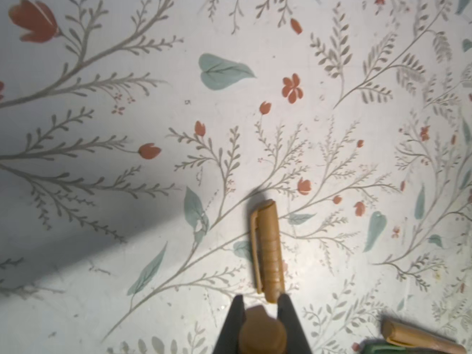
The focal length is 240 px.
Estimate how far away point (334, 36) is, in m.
0.165
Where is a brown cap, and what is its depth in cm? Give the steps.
Pixel: (262, 339)
Edges: (238, 345), (286, 345)
Size in the image = 286 - 238 = 48 px
Actual size ≈ 1.3 cm
Depth = focal length × actual size / size in the image = 240 × 1.3 / 48 = 6.5 cm
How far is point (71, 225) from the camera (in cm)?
10.7
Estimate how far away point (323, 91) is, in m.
0.163
